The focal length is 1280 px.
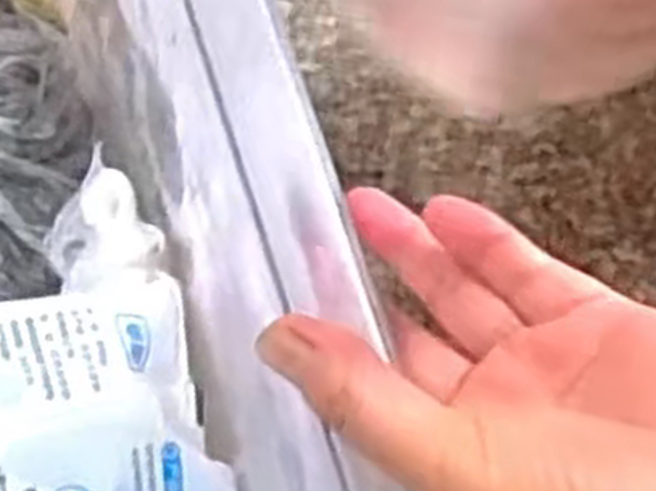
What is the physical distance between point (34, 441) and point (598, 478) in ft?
0.60

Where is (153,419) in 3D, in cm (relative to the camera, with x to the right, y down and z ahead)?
(-5.4, 5.4, 39.5)

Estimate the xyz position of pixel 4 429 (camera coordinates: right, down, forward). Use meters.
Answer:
(-0.097, 0.055, 0.377)

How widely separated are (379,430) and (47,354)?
144 millimetres

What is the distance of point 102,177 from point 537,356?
0.17 metres

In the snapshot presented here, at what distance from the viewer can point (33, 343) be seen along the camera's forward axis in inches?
15.42

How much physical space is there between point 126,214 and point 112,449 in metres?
0.09

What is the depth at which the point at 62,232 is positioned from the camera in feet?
1.46

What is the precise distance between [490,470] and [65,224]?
218 mm

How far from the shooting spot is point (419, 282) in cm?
34.8

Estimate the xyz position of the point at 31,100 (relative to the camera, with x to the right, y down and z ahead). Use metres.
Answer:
(-0.118, -0.058, 0.505)

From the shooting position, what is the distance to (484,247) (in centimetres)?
33.9

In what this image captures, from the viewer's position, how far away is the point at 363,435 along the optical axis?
0.949 feet

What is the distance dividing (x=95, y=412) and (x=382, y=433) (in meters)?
0.13

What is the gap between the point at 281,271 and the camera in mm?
320

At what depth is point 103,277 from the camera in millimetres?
432

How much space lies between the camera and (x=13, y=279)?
19.92 inches

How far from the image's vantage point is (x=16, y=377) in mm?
383
